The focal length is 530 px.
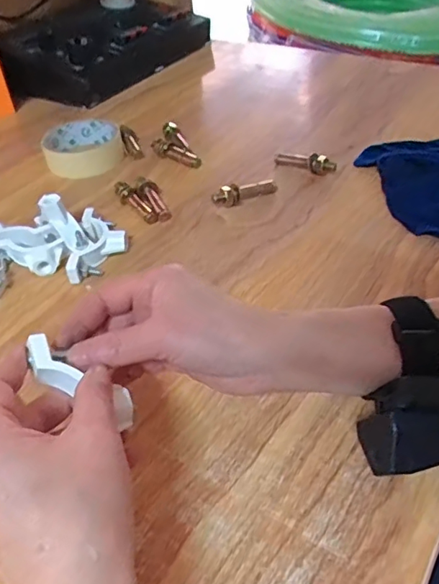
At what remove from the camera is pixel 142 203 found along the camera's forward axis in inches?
19.98

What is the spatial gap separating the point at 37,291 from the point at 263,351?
23.4 cm

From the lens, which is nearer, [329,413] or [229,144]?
[329,413]

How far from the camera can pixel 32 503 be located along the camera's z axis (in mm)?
199

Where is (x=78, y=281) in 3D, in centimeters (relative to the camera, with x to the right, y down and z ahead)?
(-11.5, -0.9, 43.7)

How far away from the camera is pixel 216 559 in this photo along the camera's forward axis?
0.885 feet

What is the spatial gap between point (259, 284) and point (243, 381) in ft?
0.471

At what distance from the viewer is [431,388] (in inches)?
10.87

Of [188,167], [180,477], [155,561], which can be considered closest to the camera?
[155,561]

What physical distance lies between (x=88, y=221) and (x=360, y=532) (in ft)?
1.092

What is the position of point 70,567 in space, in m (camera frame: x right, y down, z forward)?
(-0.052, 0.096, 0.189)

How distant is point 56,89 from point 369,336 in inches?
24.69

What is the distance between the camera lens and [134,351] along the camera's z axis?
10.87 inches

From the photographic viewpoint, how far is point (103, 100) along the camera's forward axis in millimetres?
748

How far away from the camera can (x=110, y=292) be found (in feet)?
0.978

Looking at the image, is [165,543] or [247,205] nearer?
[165,543]

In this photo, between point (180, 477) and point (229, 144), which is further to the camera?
point (229, 144)

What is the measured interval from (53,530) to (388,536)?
0.168 m

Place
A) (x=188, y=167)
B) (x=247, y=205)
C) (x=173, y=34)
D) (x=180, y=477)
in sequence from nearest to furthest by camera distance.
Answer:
(x=180, y=477)
(x=247, y=205)
(x=188, y=167)
(x=173, y=34)

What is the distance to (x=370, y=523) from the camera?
278 millimetres

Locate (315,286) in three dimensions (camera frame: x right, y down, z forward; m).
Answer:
(0.075, -0.005, 0.419)

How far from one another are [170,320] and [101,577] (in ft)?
0.402

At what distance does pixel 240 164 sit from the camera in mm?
577
